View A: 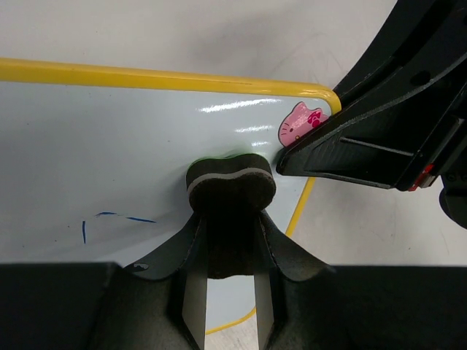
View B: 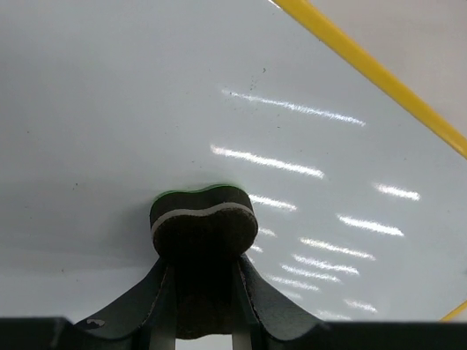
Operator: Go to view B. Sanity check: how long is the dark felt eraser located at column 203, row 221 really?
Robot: Taking its longest dimension, the dark felt eraser located at column 203, row 221 measures about 0.036 m.
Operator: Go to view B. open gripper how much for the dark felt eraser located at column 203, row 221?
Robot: The real-world width of the dark felt eraser located at column 203, row 221 is close to 0.025 m.
